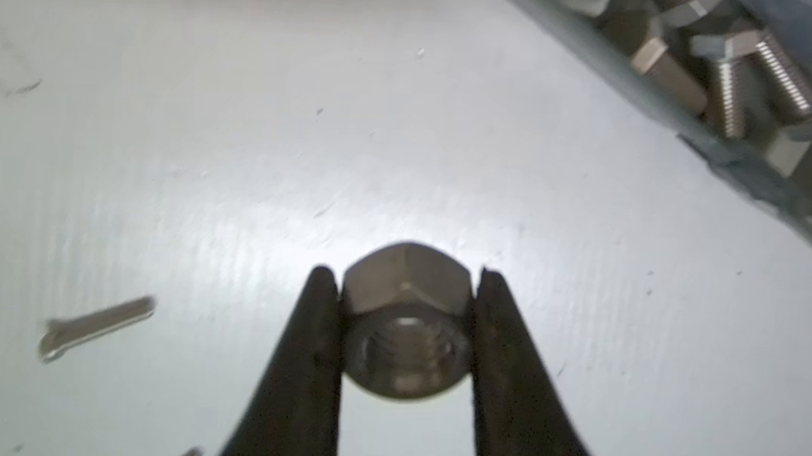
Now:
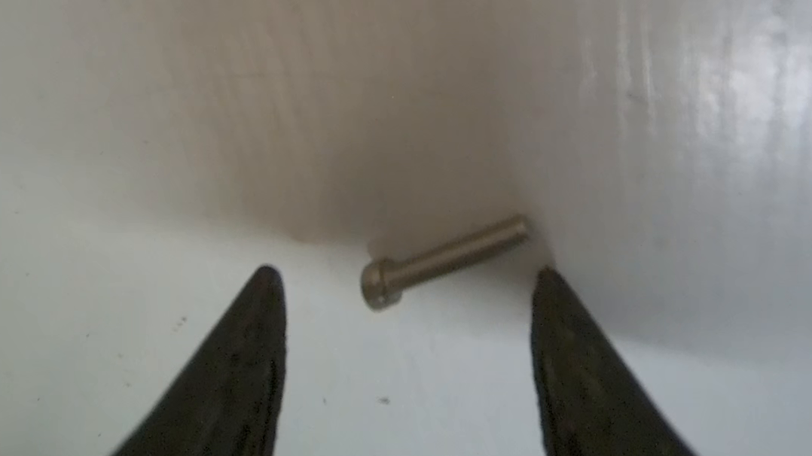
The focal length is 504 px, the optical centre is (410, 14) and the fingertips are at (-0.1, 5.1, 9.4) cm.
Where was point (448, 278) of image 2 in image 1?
[98, 339]
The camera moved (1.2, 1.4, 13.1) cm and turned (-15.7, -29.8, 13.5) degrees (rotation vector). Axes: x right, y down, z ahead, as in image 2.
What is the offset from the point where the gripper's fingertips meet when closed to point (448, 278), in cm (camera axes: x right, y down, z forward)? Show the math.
Same point in image 1: (98, 339)
Lens distortion: small, but non-square pixels can throw off triangulation
Depth by eye ~ 10.1 cm
Right of the camera ~ 0.8 cm
Down from the camera ~ 4.9 cm
From the fingertips = (right, down, depth) - fingertips = (0.8, 4.9, 10.1) - (-0.1, 5.1, 9.4) = (0.9, -0.2, 0.7) cm
Would the fingertips close on that exact spot? maybe
